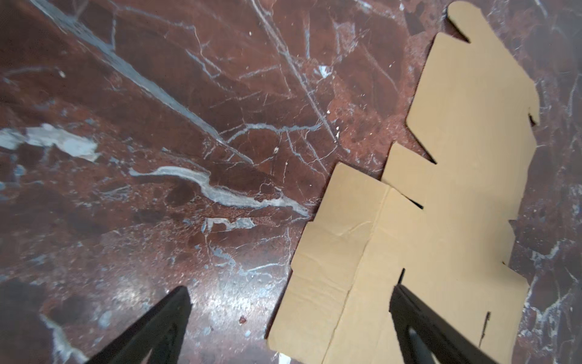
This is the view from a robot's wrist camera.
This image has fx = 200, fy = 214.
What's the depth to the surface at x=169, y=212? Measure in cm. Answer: 13.5
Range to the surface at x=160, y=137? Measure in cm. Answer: 13.4
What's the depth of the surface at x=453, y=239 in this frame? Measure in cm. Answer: 23.1
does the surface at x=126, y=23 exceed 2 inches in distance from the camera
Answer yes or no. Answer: Yes.
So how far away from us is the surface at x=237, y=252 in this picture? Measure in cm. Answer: 15.0
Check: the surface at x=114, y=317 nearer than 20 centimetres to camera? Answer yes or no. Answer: Yes.
